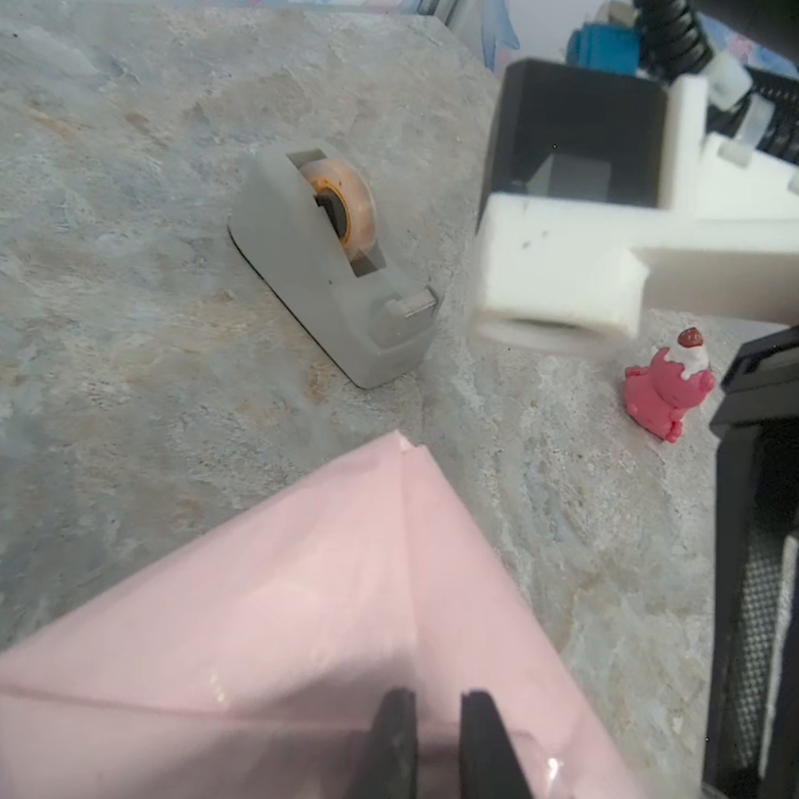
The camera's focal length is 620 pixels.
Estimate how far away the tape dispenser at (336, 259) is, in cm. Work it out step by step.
Actual span ~ 6.0 cm
Opposite edges: (284, 306), (377, 224)
Apparent span = sqrt((377 - 284)**2 + (306 - 224)**2) = 124 px
Depth = focal length * actual span / apparent span = 620 * 6.0 / 124 = 30.0 cm
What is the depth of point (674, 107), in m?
0.10
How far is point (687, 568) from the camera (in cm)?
33.8
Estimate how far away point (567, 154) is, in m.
0.10
